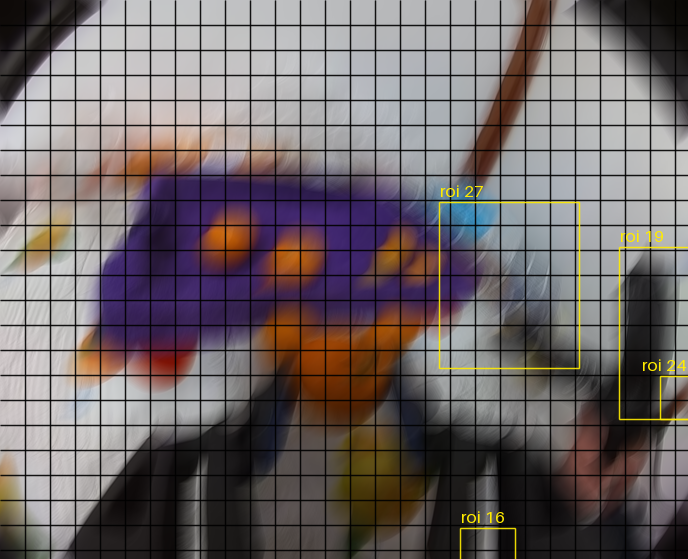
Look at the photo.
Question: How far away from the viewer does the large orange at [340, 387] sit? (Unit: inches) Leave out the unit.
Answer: 3.9

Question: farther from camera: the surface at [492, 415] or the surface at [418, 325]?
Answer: surface at [418, 325]

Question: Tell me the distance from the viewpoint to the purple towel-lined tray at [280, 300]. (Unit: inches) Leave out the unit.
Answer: 6.0

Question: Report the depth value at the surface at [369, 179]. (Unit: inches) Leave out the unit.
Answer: 16.6

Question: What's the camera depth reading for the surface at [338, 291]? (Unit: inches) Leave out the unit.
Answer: 6.7

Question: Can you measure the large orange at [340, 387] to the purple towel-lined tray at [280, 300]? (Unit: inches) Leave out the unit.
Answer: 2.9

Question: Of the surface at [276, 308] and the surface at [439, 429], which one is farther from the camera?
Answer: surface at [276, 308]

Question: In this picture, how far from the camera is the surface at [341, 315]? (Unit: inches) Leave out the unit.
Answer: 7.3

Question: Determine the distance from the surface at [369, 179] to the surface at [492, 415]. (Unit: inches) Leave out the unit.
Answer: 15.6

